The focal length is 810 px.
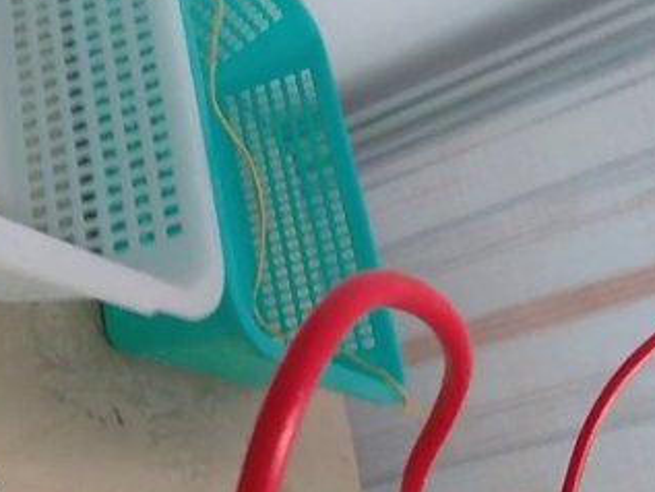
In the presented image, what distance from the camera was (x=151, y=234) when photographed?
0.391 meters

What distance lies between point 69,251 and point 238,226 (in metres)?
0.397

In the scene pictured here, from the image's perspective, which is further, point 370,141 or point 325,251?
point 370,141

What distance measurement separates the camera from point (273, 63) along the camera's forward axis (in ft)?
2.344

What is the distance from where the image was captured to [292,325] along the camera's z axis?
0.634 metres

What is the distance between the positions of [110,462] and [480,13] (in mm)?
659

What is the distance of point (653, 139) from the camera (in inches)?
32.06

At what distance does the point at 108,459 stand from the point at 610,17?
671 millimetres

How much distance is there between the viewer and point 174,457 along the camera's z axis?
1.568ft

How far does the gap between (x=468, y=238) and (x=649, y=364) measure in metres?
0.212

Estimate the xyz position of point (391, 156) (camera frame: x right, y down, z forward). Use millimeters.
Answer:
(68, -97, 918)

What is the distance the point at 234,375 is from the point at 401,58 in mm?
516

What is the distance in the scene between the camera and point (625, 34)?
0.845 meters

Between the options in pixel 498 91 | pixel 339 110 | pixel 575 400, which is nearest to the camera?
pixel 339 110

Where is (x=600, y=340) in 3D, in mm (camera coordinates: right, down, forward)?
(252, 89, 778)

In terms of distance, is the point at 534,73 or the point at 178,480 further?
the point at 534,73

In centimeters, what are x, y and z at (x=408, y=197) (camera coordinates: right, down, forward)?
(8.4, -5.0, 89.7)

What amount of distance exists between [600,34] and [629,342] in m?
0.305

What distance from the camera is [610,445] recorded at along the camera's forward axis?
2.451 ft

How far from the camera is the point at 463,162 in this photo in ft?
2.896

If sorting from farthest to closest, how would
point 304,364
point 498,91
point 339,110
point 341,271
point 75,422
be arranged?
point 498,91 > point 339,110 > point 341,271 > point 75,422 > point 304,364

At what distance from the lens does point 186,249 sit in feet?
1.242

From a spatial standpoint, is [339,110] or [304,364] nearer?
[304,364]
